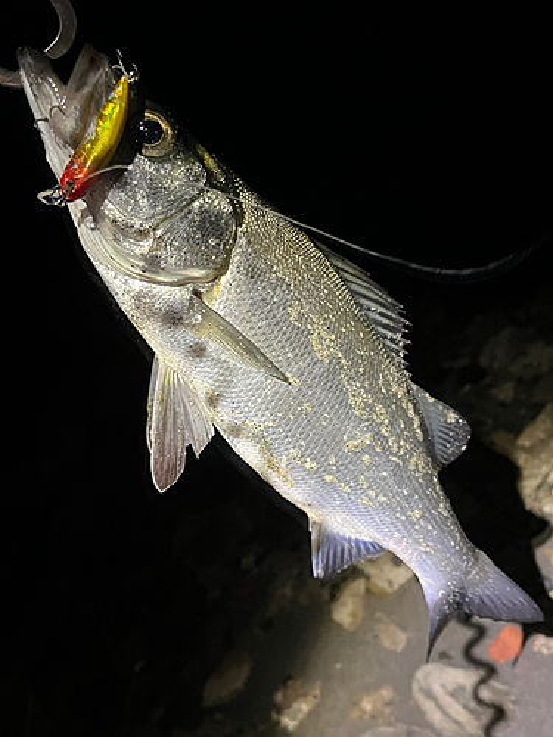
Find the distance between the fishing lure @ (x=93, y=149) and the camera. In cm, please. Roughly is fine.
Approx. 29 centimeters.
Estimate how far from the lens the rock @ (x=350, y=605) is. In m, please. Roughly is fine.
Approx. 0.55 meters.
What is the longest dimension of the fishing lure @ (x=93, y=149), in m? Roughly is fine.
Approx. 0.07 meters.
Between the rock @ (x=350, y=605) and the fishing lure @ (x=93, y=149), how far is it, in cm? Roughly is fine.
Approx. 44 centimeters.
